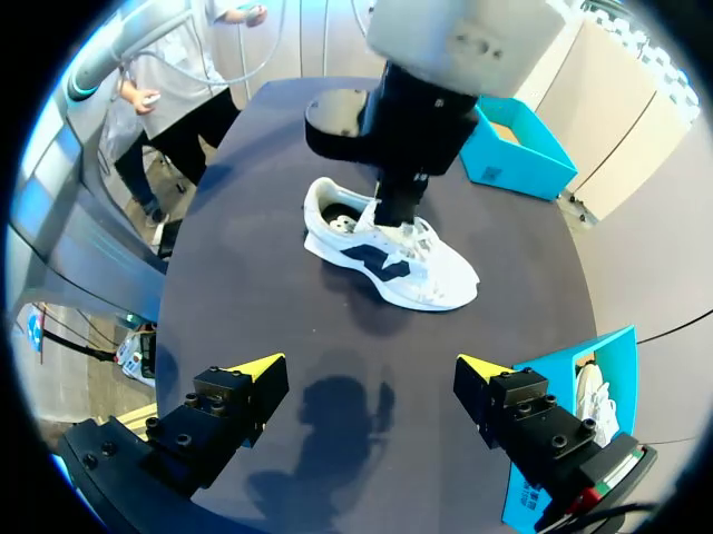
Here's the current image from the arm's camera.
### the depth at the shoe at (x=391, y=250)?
29.2 cm.

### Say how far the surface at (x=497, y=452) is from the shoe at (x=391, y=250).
39.3 cm.

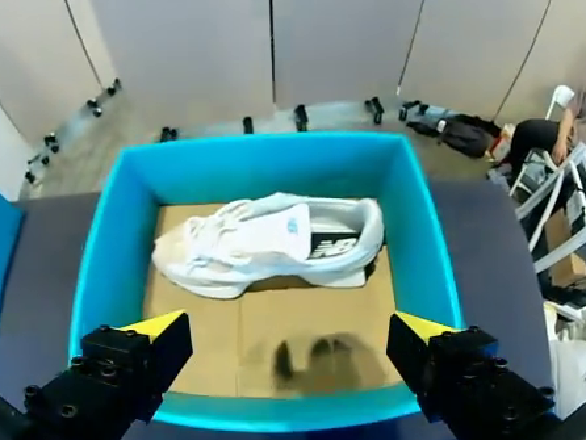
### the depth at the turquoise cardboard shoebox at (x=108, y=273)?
26.7 cm.

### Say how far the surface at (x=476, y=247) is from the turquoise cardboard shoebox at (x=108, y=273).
54.5 cm.

